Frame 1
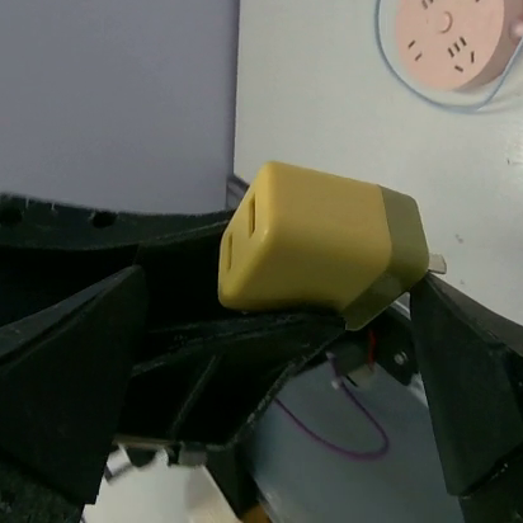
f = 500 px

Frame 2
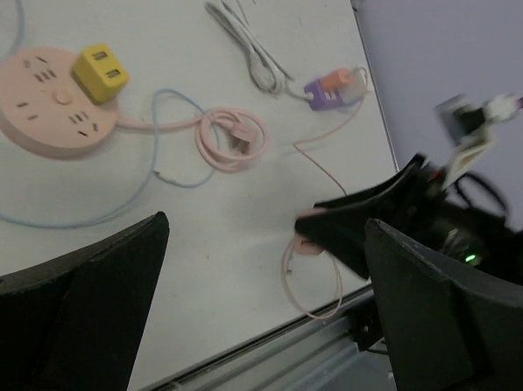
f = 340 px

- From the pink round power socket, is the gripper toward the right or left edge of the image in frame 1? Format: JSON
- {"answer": "left"}
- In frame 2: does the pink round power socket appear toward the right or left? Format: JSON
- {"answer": "left"}
